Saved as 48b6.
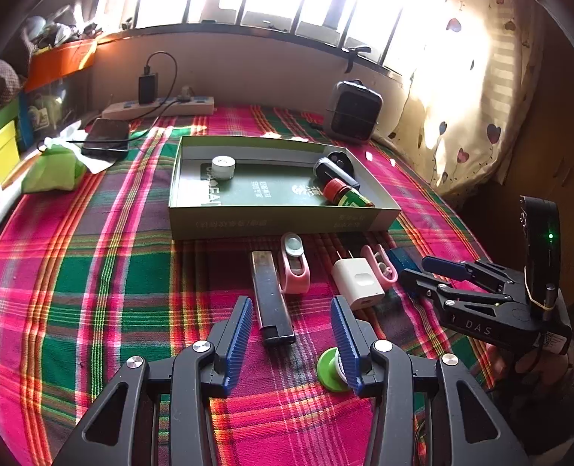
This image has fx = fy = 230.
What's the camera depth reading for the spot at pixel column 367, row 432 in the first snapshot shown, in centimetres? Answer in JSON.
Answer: {"value_cm": 10.4}
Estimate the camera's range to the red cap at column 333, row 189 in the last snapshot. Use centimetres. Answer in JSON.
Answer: {"value_cm": 25.4}
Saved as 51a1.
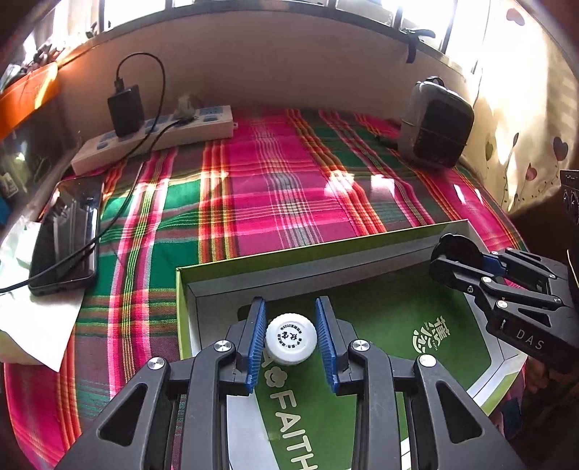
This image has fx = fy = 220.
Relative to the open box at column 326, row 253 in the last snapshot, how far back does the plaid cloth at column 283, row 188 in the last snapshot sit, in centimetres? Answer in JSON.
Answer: {"value_cm": 7.4}
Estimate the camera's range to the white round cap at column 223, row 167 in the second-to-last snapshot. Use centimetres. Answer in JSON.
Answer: {"value_cm": 24.4}
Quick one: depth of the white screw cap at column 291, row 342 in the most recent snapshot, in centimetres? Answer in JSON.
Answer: {"value_cm": 10.6}
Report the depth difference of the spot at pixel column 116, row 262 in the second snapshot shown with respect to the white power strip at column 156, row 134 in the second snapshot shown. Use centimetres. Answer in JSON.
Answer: {"value_cm": -8.5}
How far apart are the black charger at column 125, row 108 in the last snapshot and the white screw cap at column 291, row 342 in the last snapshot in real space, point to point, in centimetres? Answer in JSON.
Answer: {"value_cm": 32.9}
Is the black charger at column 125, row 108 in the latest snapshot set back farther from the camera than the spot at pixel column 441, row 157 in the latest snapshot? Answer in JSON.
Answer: {"value": false}
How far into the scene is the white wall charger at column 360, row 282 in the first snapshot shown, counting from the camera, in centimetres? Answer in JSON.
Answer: {"value_cm": 17.3}
